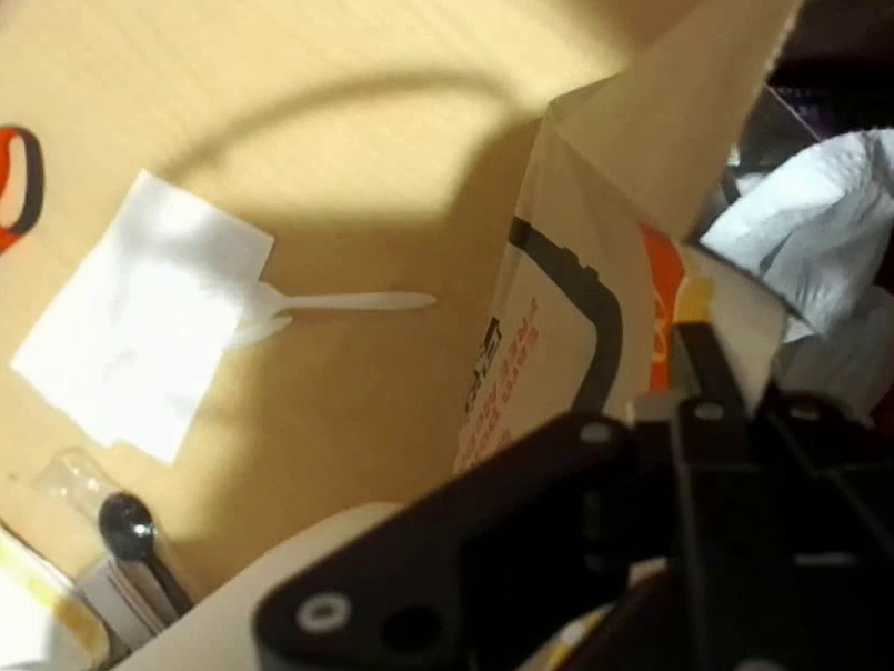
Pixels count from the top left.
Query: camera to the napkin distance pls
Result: Roughly 53.8 cm
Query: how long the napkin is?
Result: Roughly 17.6 cm
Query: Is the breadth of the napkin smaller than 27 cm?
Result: Yes
